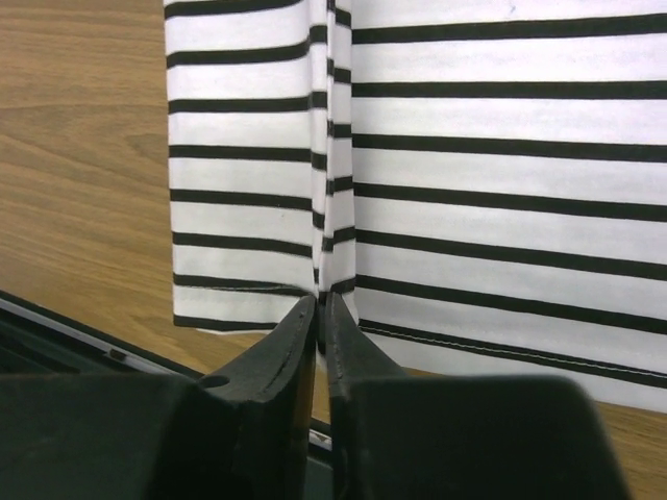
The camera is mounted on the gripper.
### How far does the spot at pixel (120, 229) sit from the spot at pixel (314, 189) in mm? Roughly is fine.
114 mm.

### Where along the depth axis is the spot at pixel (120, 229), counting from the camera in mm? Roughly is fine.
214 mm.

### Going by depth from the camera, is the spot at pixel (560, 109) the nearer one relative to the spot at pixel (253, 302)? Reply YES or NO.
YES.

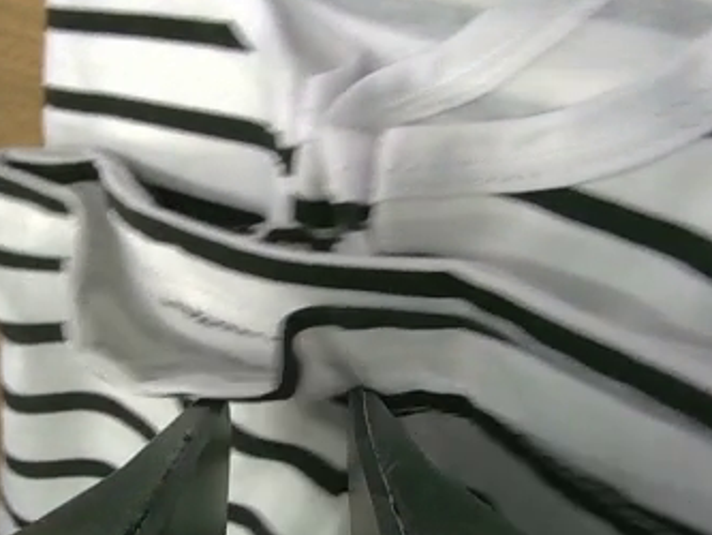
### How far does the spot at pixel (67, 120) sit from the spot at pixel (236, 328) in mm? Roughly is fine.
85 mm.

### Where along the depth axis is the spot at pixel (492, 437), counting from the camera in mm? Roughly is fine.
144 mm.

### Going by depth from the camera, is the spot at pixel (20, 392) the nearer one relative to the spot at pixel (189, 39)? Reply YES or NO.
NO.

